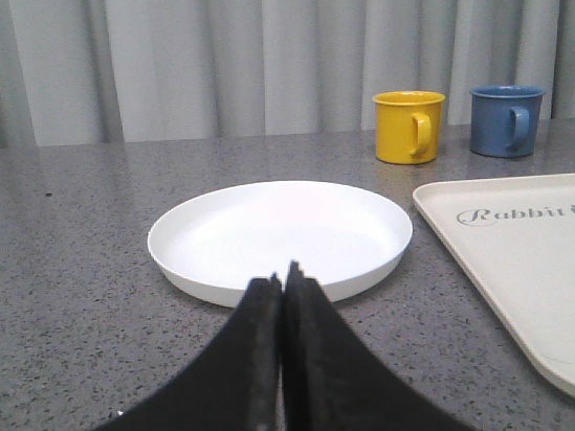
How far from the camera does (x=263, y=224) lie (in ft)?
1.411

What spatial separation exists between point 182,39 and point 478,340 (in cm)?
55.7

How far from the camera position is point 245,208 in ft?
1.479

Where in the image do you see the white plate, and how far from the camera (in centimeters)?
[280,235], 40.8 centimeters

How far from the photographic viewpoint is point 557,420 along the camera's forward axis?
0.218 m

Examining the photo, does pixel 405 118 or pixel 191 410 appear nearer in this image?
pixel 191 410

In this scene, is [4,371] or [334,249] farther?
[334,249]

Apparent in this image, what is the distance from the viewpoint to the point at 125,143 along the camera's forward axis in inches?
28.82

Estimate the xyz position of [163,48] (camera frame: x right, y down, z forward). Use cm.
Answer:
(-16.5, -22.3, 67.9)

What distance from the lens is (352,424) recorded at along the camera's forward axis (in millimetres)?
65

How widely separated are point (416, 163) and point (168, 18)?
1.222ft

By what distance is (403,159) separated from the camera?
22.12 inches

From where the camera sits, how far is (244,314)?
0.102 m

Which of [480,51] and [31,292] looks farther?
[480,51]

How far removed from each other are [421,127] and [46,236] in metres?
0.367

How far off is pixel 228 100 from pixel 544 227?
1.540 feet

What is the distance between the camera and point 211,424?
6.3cm

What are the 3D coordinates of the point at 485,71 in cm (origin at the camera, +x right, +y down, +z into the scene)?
(26.7, -19.4, 69.2)
